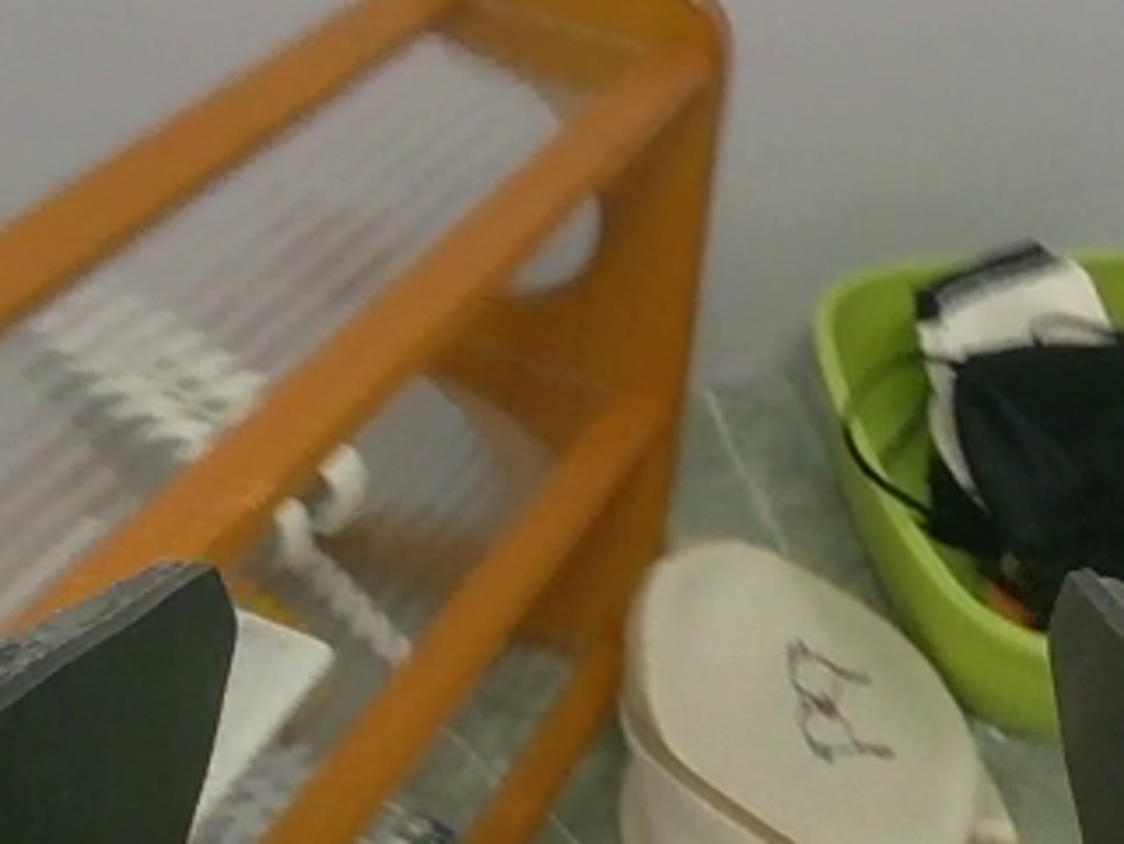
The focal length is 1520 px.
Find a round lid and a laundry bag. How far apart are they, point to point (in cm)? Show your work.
Round lid: at (789, 702), depth: about 57.3 cm
Laundry bag: at (817, 842), depth: about 52.3 cm
Gap in the image plane: about 4.0 cm
Depth gap = 57.3 - 52.3 = 5.0 cm
Distance = sqrt(gap in the image plane^2 + depth gap^2) = sqrt(4.0^2 + 5.0^2) = 6.4 cm
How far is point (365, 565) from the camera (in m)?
0.464
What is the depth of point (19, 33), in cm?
52.6
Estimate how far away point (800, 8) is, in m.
0.706
